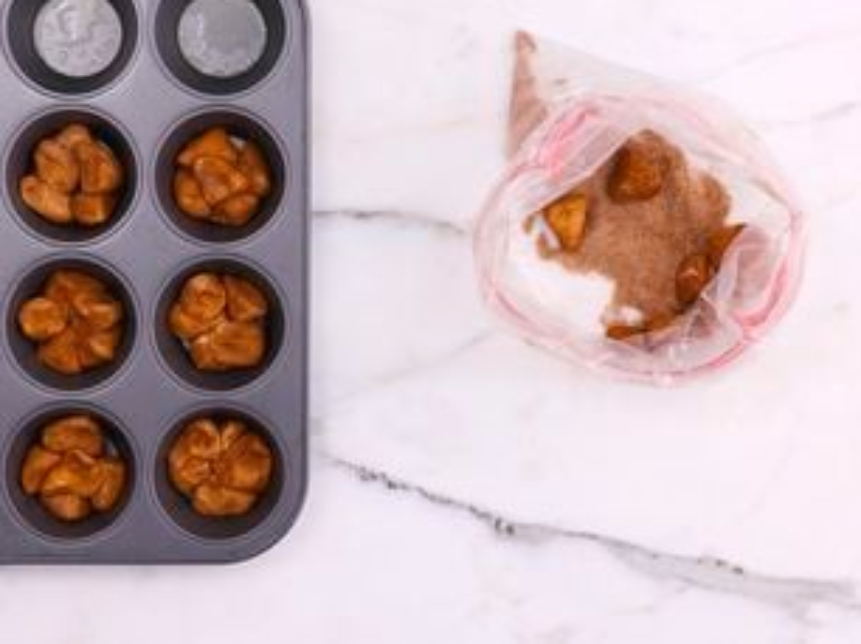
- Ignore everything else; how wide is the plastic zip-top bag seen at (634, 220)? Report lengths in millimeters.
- 170 mm
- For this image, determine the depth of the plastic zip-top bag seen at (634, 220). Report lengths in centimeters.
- 111.4 cm
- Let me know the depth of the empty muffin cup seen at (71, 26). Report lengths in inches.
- 43.8 in
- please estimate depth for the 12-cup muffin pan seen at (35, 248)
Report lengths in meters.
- 1.063 m
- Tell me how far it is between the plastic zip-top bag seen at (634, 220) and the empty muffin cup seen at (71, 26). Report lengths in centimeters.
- 33.1 cm
